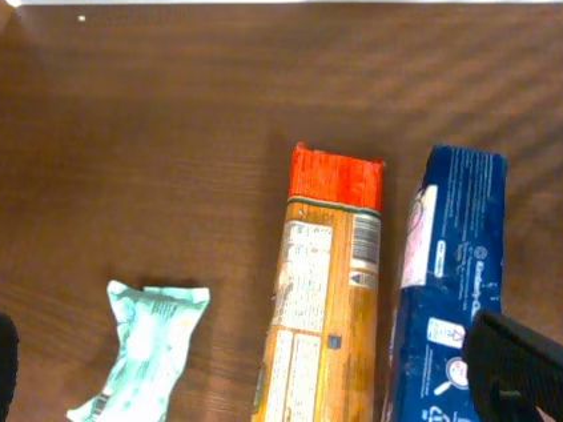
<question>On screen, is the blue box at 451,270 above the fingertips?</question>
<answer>Yes.</answer>
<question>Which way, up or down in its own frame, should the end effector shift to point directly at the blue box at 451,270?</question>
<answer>Down.</answer>
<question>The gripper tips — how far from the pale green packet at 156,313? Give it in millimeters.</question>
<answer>261 millimeters.</answer>
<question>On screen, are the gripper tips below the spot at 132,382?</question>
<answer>No.</answer>
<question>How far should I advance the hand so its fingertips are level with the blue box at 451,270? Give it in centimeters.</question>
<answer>15.8 centimeters.</answer>
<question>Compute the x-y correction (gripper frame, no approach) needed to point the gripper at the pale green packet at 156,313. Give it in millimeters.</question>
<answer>78 millimeters to the left, 166 millimeters down.</answer>
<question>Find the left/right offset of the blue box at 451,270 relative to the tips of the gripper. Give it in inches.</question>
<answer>5.1 inches to the right.</answer>
